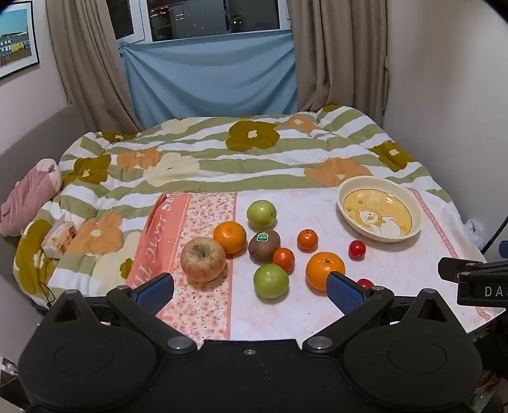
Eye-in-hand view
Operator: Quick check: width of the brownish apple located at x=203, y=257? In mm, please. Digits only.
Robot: 71
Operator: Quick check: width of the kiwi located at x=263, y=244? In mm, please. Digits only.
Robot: 43
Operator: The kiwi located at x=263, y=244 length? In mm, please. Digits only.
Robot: 61
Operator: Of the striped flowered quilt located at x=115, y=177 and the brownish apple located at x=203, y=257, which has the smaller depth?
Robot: brownish apple
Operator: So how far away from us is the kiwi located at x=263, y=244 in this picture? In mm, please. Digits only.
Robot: 389
